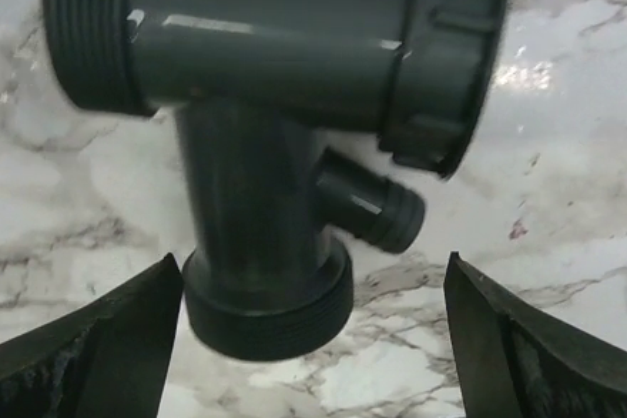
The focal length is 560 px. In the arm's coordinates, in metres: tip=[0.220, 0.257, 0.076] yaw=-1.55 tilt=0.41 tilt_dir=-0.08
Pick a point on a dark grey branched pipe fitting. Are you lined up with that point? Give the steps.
Dark grey branched pipe fitting: at (275, 34)
Going straight down, the gripper lands at: (311, 247)
Error right in the picture: about -0.007 m
Error up in the picture: about 0.061 m
Picture right, in the arm's axes = (cos(yaw), sin(yaw)) = (cos(-1.55), sin(-1.55)) = (0.021, -1.000)
Picture up, in the arm's axes = (-sin(yaw), cos(yaw)) = (1.000, 0.021)
Move = error right * picture right + error up * picture up = -0.007 * (0.021, -1.000) + 0.061 * (1.000, 0.021) = (0.061, 0.008) m
New position = tip + move = (0.220, 0.257) + (0.061, 0.008) = (0.281, 0.265) m
Length of the move = sqrt(0.061^2 + 0.008^2) = 0.062 m
Lined up (within 0.02 m)? 0.062 >= 0.02, so no
